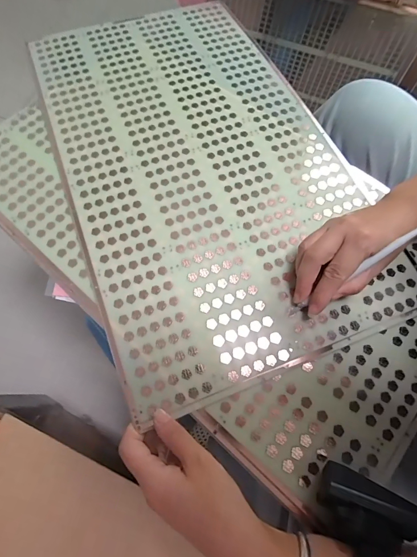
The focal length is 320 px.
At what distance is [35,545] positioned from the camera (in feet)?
1.050

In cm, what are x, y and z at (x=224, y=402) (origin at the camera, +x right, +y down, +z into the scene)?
(1.4, 11.5, 30.2)

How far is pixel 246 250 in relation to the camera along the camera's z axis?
35.2cm

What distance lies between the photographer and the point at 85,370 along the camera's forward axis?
71.2cm

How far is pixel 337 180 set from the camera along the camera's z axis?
389 mm

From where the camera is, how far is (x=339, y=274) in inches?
11.85

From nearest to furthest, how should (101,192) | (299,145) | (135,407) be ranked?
(135,407)
(101,192)
(299,145)

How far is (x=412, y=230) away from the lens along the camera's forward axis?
0.307 m

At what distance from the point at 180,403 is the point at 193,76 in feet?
1.395

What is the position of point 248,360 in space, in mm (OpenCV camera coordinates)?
(38, 79, 315)

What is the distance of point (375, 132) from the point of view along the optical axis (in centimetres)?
42.4

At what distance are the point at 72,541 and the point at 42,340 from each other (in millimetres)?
476

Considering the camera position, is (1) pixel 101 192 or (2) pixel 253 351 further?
(1) pixel 101 192

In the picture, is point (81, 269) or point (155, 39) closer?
point (81, 269)

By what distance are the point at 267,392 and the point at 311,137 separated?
313 millimetres

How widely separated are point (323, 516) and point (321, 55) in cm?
73.1

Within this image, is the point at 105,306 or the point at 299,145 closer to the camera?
the point at 105,306

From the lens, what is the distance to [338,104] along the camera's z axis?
0.436 meters

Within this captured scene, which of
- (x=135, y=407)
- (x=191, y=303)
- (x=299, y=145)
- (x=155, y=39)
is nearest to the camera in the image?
(x=135, y=407)

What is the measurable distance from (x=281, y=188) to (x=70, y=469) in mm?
388

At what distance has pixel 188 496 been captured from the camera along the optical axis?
0.795ft

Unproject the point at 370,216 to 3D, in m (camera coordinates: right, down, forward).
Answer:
(0.155, -0.060, 0.318)
